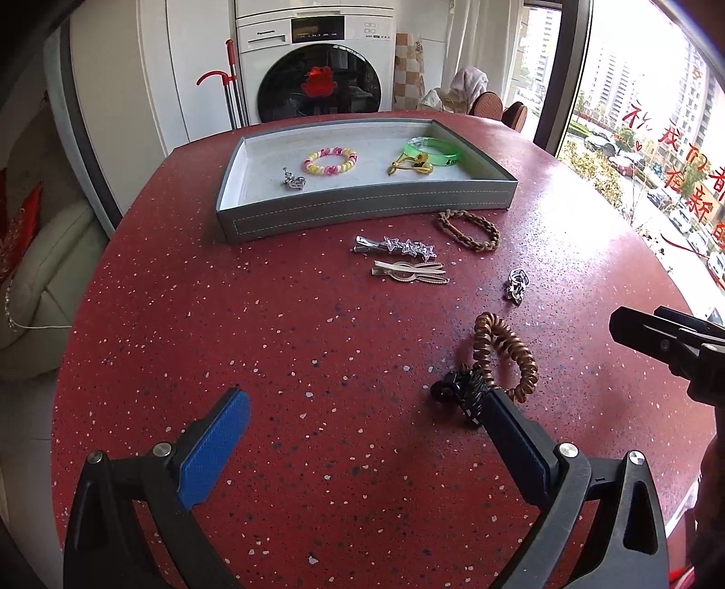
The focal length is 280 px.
Question: Where along the depth axis is the point at <209, 468>, counting from the camera, in meters?
Answer: 0.070

Question: What depth would a depth sensor at the camera report for the point at <208, 447>, in meters?
Answer: 0.072

Question: What's the length of the vector from the point at <371, 231> to the point at <472, 523>, in meters?
Answer: 0.222

Question: How do the point at <371, 231> and the point at <424, 400> compare, which is closer to the camera?
Answer: point at <424, 400>

Question: What distance is the point at <137, 298> from the camera at, in meters?
Answer: 0.187

Question: Judging by depth only, is the point at <472, 523> nearer to the viewer than the point at <172, 369>?
Answer: yes

